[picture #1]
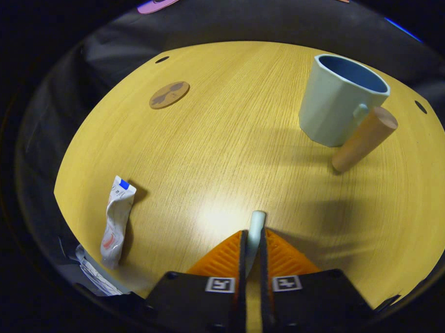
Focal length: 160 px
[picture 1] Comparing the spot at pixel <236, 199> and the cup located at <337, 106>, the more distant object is the spot at pixel <236, 199>.
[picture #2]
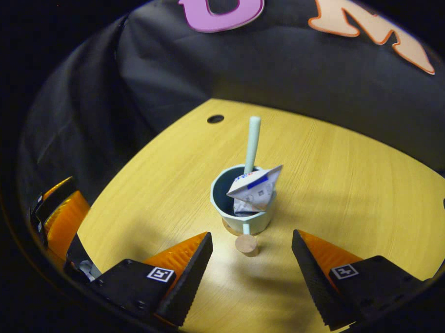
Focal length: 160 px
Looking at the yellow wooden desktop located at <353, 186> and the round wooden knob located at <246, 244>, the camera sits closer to the round wooden knob.
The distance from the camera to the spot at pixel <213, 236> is 9.6 inches.
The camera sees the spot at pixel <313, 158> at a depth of 11.6 inches.
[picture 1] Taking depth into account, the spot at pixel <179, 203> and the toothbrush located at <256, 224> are 3.5 inches apart.
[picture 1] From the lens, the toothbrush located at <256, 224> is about 5.2 inches away.
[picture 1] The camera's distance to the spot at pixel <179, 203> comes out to 6.7 inches.
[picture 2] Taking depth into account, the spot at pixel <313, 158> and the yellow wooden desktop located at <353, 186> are 4.5 inches apart.
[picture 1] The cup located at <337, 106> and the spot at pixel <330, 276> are 5.7 inches apart.
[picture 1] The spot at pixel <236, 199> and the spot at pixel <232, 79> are 9.3 inches apart.
